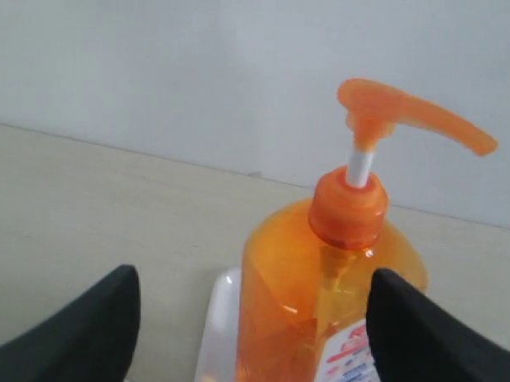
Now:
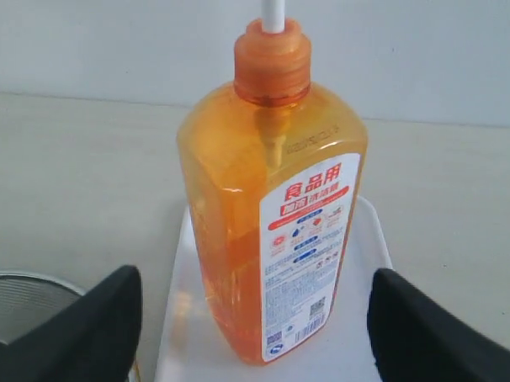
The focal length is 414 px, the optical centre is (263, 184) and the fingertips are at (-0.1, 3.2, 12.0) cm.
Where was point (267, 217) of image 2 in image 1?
[328, 352]
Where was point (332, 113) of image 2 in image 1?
[399, 258]
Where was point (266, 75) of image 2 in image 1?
[344, 224]
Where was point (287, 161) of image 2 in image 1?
[355, 304]
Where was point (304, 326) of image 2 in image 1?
out of view
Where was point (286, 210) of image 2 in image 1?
[346, 346]
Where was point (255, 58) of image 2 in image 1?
[335, 206]
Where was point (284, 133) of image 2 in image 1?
[354, 275]
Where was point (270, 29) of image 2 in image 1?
[354, 183]
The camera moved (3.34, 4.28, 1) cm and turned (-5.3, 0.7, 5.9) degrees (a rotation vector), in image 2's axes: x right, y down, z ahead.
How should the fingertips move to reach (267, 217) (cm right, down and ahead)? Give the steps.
In image 1: (328, 352)
Lens distortion: small
With the camera's turn undone = (328, 352) rotated by (5.3, -0.7, -5.9) degrees = (335, 302)
Parallax in y = 302 - 217 = 85 px
Pixels from centre = 302 - 184 = 118 px
Depth = (focal length * move down - pixels from centre * move ahead) / parallax = (414 * 4.28 - 118 * 1) / 85 = (1771.92 - 118) / 85 = 1653.92 / 85 = 19.5 cm
Right of the camera = (x - centre x) * depth / focal length = (267 - 263) * 19.5 / 414 = 0.2 cm
Down from the camera = (y - centre y) * depth / focal length = (217 - 184) * 19.5 / 414 = 1.6 cm
Offset = (right, down, depth) - fingertips = (0.2, 1.6, 19.5) - (-0.1, 3.2, 12.0) = (0.3, -1.6, 7.5) cm
Between the fingers? no
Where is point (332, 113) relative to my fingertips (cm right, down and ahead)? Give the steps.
In image 1: (399, 258)
Lens distortion: small
With the camera's turn undone = (399, 258) rotated by (5.3, -0.7, -5.9) degrees = (397, 205)
Parallax in y = 205 - 113 = 92 px
Pixels from centre = 205 - 184 = 21 px
Depth = (focal length * move down - pixels from centre * move ahead) / parallax = (414 * 4.28 - 21 * 1) / 92 = (1771.92 - 21) / 92 = 1750.92 / 92 = 19.0 cm
Right of the camera = (x - centre x) * depth / focal length = (332 - 263) * 19.0 / 414 = 3.2 cm
Down from the camera = (y - centre y) * depth / focal length = (113 - 184) * 19.0 / 414 = -3.3 cm
Offset = (right, down, depth) - fingertips = (3.2, -3.3, 19.0) - (-0.1, 3.2, 12.0) = (3.3, -6.5, 7.0) cm
Between the fingers? no
